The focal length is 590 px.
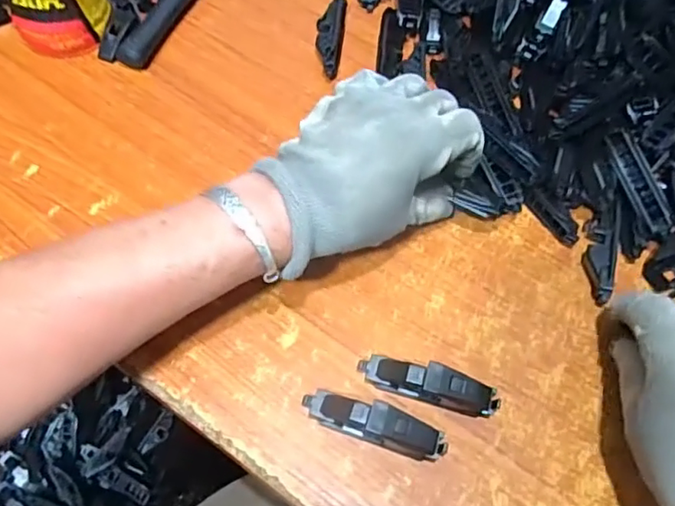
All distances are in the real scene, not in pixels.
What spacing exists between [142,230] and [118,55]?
22.5 cm

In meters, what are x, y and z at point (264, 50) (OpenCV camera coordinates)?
(-0.059, -0.164, 0.478)

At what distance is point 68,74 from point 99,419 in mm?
453

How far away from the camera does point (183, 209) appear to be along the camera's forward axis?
305mm

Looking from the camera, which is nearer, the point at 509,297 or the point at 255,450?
the point at 255,450

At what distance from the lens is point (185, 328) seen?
1.191 feet

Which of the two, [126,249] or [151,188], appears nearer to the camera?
[126,249]

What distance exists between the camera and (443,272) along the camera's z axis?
0.389 m

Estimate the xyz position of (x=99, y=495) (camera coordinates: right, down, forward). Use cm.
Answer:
(-27.1, 27.7, 67.2)

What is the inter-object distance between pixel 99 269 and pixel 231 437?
0.124 m

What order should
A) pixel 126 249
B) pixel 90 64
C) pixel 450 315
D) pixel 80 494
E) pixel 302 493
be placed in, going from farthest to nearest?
pixel 80 494 → pixel 90 64 → pixel 450 315 → pixel 302 493 → pixel 126 249

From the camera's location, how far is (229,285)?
306 millimetres

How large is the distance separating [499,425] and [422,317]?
3.09 inches

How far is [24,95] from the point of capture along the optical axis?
441 mm

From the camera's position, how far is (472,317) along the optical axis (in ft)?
1.233

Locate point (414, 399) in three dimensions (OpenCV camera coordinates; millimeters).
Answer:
(45, 86, 346)

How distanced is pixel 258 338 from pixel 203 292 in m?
0.072

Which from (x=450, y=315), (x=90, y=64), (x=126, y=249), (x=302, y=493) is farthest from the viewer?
(x=90, y=64)

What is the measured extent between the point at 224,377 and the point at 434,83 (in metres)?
0.279

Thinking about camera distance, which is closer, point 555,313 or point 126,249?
point 126,249

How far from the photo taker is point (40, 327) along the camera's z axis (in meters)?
0.258

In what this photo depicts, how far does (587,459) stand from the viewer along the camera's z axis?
33.6 cm

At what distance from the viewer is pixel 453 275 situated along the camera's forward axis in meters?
0.388
